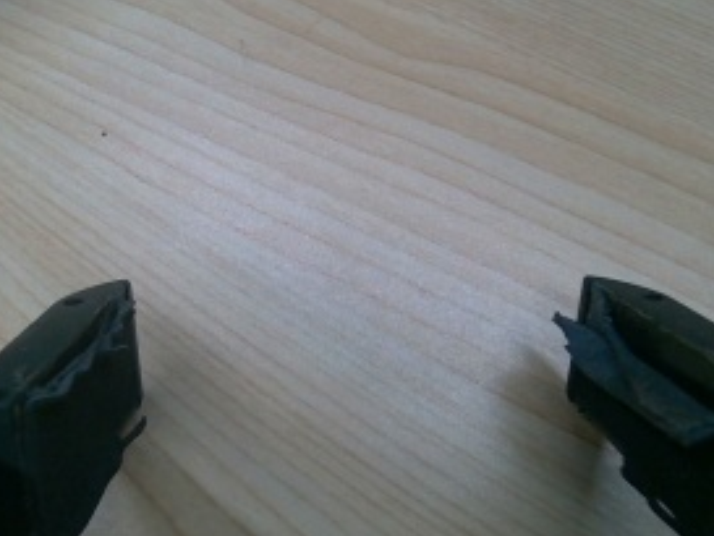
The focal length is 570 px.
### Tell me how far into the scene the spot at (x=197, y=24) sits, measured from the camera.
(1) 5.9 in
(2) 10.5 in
1

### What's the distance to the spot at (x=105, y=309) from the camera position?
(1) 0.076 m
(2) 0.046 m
1

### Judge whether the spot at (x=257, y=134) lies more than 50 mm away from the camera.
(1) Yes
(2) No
1

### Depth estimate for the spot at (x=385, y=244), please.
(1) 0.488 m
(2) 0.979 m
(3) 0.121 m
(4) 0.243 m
3

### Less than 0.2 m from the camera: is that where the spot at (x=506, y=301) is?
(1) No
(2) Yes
2

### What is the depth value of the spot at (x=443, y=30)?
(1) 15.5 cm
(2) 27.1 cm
1

